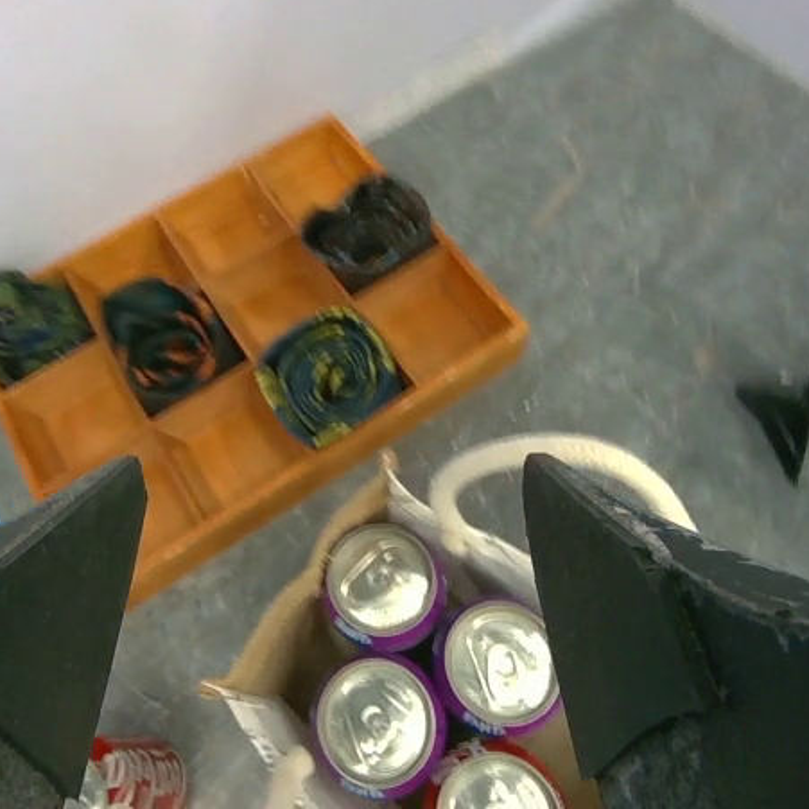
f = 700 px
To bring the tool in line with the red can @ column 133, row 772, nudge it left.
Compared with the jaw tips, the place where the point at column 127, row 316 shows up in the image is higher.
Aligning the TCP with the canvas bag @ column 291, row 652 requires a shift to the left.
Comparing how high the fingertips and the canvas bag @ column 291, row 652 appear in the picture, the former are higher.
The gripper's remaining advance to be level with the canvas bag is 4.4 centimetres.
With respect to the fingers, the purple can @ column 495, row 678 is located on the right.
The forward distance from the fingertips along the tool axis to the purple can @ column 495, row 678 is 1.8 centimetres.
